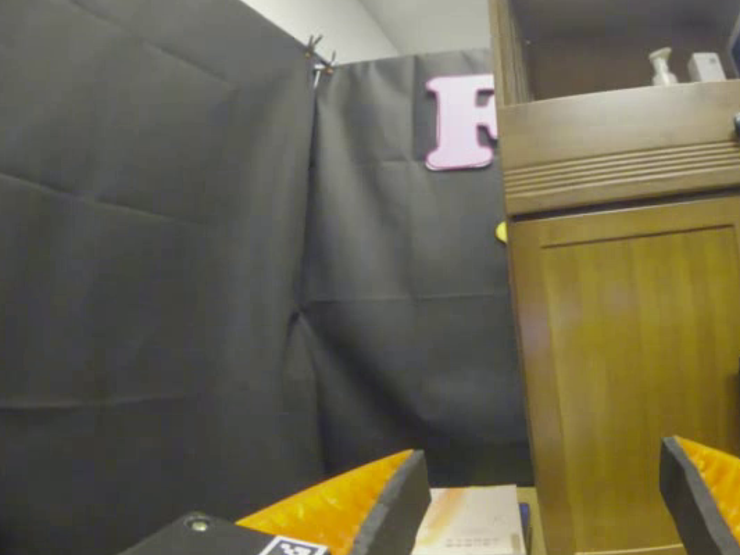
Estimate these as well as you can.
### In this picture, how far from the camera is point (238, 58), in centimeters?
109.0 cm.

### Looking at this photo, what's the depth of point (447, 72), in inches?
52.0 in.

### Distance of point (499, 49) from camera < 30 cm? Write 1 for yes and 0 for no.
0

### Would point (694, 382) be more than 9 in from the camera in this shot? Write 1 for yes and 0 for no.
1

